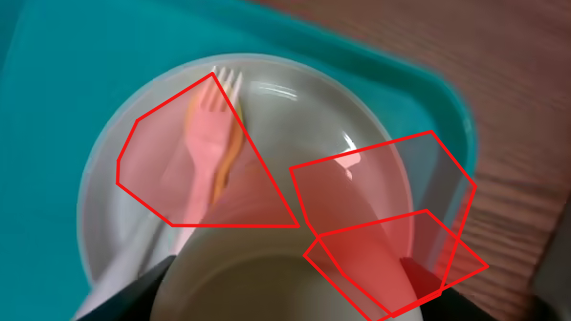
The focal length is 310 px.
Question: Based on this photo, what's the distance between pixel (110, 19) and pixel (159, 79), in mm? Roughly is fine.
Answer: 58 mm.

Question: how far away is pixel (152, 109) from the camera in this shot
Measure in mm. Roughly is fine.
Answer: 180 mm.

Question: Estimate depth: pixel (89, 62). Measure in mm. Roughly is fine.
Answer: 193 mm.

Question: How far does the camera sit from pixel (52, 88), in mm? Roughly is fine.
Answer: 195 mm.

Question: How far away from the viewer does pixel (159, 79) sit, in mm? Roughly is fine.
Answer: 175 mm.

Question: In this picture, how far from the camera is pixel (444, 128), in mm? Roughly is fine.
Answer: 178 mm.

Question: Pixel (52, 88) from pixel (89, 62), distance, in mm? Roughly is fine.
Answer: 29 mm.

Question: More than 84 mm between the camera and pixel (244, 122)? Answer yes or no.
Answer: Yes.

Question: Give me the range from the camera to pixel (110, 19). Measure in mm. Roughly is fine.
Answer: 191 mm.

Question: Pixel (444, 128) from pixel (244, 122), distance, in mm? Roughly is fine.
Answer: 116 mm.

